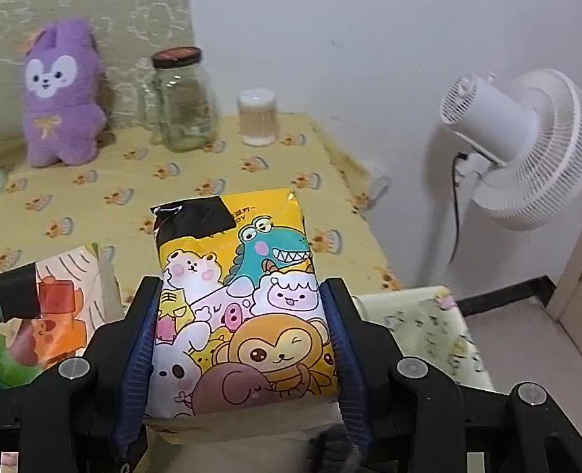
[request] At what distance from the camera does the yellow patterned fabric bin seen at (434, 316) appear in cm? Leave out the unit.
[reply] 23.1
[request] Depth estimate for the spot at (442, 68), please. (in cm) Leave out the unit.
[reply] 69.1
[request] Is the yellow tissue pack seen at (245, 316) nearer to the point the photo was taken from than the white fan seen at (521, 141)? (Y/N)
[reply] Y
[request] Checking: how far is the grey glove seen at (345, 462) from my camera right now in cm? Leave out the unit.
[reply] 19.8
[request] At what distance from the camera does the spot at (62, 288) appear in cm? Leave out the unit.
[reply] 11.6
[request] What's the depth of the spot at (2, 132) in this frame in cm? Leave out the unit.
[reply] 59.2
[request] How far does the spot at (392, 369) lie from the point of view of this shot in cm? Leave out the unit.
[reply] 8.1
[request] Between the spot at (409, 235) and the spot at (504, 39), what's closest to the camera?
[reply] spot at (504, 39)
